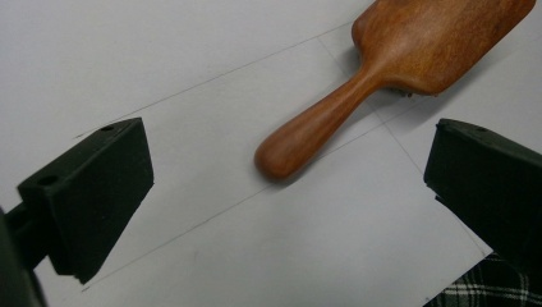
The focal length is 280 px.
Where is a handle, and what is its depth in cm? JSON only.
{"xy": [294, 143], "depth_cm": 17.6}
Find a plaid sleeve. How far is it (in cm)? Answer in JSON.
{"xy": [491, 285], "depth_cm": 17.1}
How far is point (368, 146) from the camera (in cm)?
20.0
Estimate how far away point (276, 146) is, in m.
0.177
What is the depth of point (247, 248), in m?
0.170
